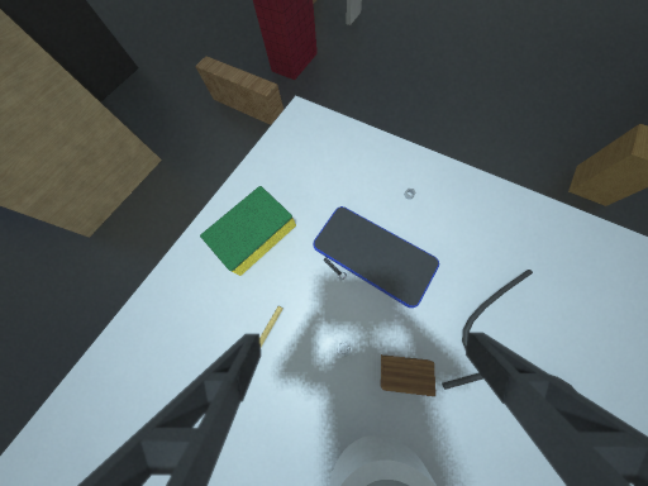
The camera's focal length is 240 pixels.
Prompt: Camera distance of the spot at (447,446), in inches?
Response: It's about 9.2 in away.

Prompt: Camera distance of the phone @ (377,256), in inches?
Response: It's about 11.5 in away.

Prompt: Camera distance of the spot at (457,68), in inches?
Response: It's about 60.4 in away.

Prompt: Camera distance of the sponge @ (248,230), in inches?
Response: It's about 11.3 in away.

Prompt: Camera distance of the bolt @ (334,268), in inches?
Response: It's about 11.4 in away.

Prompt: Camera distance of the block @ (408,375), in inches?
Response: It's about 9.4 in away.

